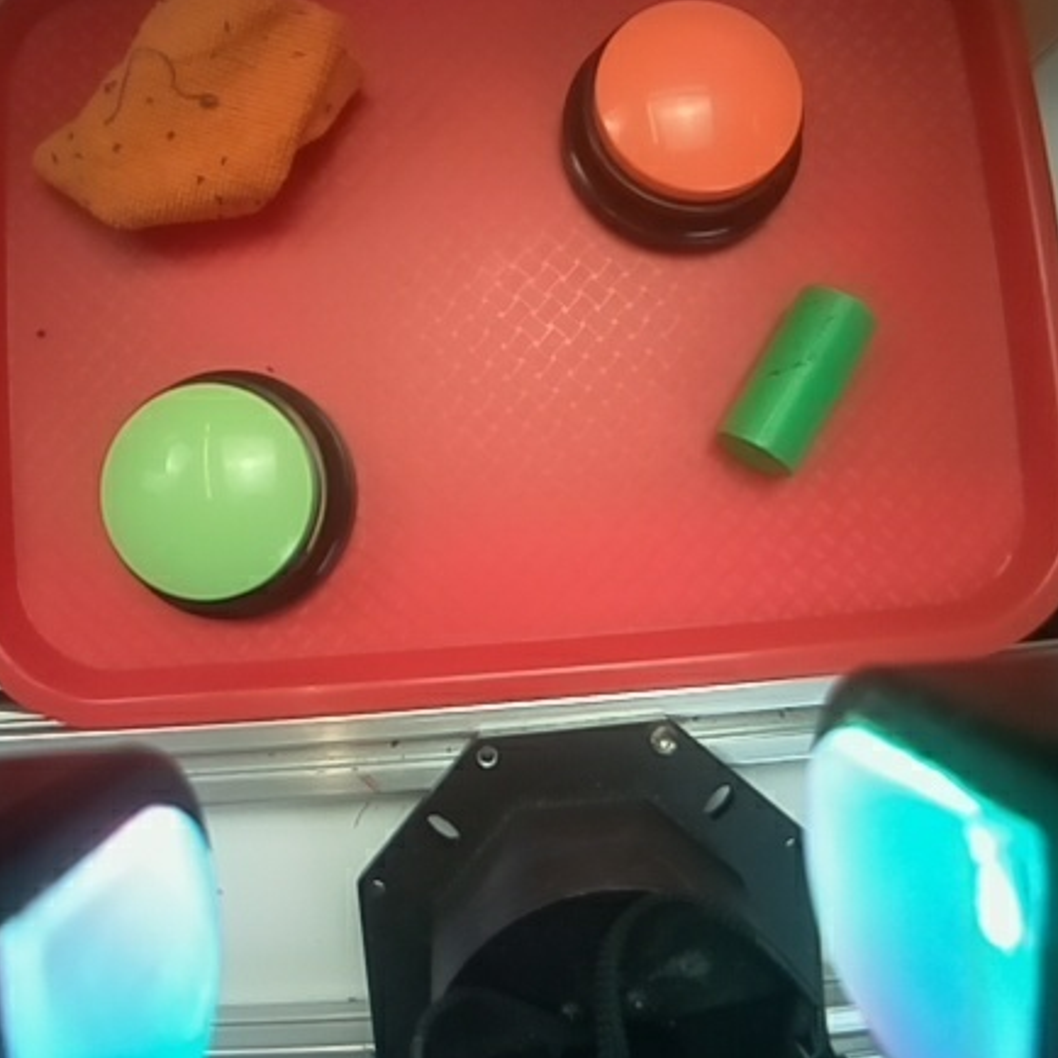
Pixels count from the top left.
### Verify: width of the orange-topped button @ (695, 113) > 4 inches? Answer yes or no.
no

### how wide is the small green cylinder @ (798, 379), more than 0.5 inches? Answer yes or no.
yes

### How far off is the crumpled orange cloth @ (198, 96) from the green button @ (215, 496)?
5.2 inches

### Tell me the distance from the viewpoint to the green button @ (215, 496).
10.2 inches

